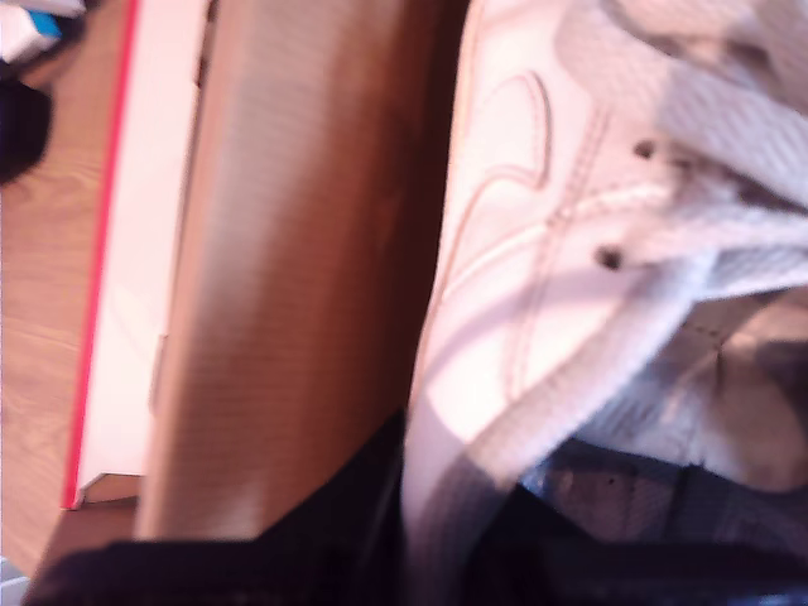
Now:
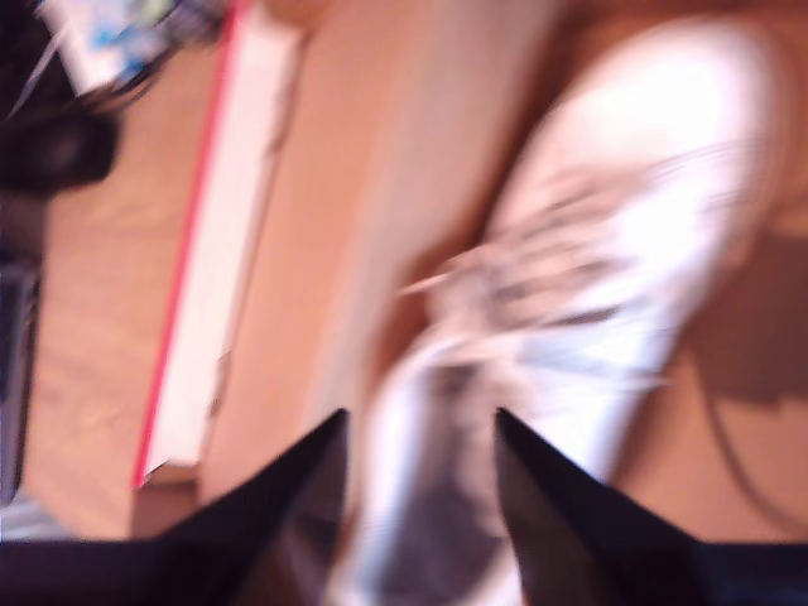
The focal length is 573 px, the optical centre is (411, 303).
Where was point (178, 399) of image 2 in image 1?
[112, 394]
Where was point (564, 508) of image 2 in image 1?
on the gripper
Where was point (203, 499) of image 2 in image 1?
[150, 518]
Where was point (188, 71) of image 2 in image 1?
[117, 13]
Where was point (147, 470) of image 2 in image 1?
[80, 485]
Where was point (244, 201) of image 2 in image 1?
[172, 137]
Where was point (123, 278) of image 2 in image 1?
[61, 265]
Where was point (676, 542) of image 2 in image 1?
on the gripper
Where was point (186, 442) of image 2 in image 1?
[126, 448]
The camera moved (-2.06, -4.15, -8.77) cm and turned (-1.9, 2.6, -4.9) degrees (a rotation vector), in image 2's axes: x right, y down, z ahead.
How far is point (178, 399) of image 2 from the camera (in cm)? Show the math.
Same point in image 1: (112, 394)
Lens distortion: small
With the camera's turn undone = (112, 394) rotated by (1.9, -2.6, 4.9) degrees = (73, 349)
Shift in x = 73 - 178 = -105 px
Pixels from centre = 73 - 411 = -338 px
Depth = (focal length * move right - pixels from centre * move ahead) / shift = (573 * (-2.06) - (-338) * (-8.77)) / (-105) = (-1180.38 - 2964.26) / (-105) = -4144.64 / (-105) = 39.5 cm
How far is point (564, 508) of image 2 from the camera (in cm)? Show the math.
Same point in image 1: it moves with the camera, so can't triangulate
Depth by eye: about 8.8 cm
